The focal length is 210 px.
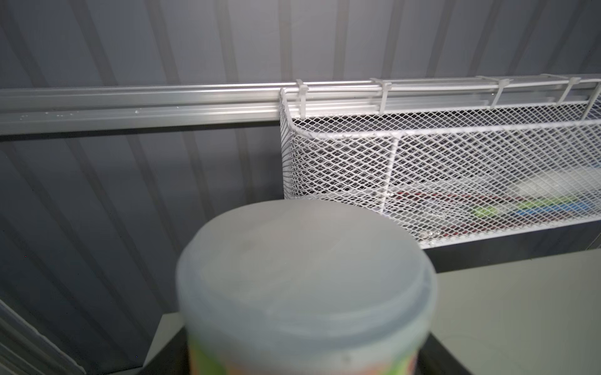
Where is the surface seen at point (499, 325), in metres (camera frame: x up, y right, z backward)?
(-0.083, 0.128, -0.136)

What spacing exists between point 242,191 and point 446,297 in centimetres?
23.2

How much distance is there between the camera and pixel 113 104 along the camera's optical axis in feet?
0.627

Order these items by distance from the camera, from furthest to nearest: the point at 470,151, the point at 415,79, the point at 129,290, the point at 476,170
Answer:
the point at 129,290 → the point at 415,79 → the point at 476,170 → the point at 470,151

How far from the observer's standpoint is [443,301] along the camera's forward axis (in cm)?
14.9

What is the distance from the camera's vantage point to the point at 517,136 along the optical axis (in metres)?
0.146

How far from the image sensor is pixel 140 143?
227 mm

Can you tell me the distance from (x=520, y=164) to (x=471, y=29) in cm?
15.7

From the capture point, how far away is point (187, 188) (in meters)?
0.263

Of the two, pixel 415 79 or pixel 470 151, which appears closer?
pixel 470 151

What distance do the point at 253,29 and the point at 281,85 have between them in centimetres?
5.1

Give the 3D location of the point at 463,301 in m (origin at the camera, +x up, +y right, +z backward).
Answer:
(-0.075, 0.115, -0.149)

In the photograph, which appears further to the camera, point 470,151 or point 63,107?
point 63,107

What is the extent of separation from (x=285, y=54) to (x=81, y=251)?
350 mm

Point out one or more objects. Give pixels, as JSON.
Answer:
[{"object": "cloudy lid", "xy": [305, 266]}]

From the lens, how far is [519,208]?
221 millimetres

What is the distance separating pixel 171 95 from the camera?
196 millimetres

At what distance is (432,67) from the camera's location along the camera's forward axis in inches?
9.60
